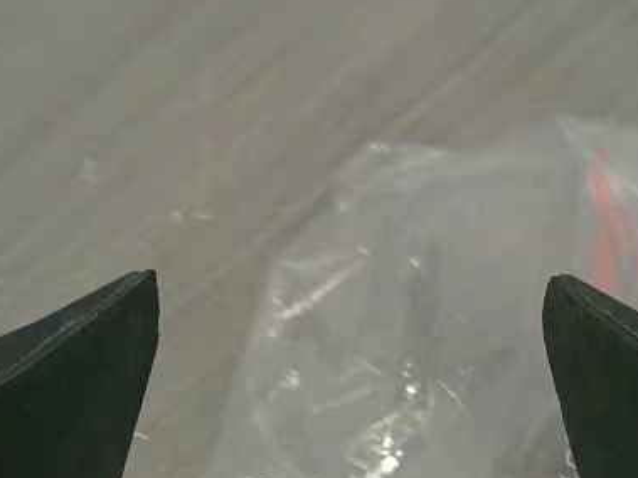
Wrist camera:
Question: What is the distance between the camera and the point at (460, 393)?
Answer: 31.4 centimetres.

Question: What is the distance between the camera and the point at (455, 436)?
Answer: 31.2 centimetres.

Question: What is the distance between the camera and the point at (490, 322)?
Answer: 31.3 centimetres.

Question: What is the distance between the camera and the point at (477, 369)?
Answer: 31.3 centimetres.

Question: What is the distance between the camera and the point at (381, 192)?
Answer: 34.1 centimetres.

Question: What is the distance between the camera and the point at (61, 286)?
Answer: 40.2 centimetres.

